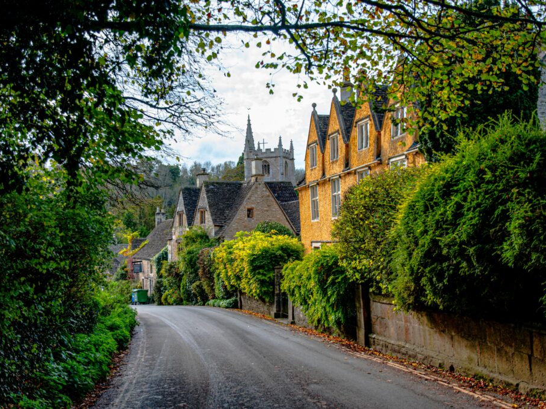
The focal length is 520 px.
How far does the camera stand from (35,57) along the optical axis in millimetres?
5314

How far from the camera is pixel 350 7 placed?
7.43 meters

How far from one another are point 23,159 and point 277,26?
3.60 metres

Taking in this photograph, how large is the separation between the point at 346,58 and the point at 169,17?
3.85 m

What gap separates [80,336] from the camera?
1115 cm

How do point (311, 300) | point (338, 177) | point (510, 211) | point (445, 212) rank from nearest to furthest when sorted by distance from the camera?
point (510, 211) → point (445, 212) → point (311, 300) → point (338, 177)

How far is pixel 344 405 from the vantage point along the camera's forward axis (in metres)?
8.11

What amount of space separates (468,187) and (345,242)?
609cm

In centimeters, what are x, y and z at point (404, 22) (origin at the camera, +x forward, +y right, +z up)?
(759, 193, 266)

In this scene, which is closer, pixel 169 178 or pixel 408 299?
pixel 169 178

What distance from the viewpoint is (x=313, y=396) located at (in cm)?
880

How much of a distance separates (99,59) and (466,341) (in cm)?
850

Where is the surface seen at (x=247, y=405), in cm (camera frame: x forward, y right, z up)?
(835, -41, -325)

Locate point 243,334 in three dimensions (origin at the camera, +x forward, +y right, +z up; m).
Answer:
(17.80, -1.03, -4.48)

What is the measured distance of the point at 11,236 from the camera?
6.54 m

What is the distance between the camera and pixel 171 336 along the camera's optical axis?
18.0 meters

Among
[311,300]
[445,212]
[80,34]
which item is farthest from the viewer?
[311,300]

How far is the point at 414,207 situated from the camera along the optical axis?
445 inches

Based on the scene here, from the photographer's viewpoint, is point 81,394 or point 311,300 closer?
point 81,394

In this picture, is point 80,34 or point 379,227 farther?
point 379,227

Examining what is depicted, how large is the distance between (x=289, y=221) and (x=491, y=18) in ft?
122

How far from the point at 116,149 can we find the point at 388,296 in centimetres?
864

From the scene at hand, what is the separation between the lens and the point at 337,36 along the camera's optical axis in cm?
796
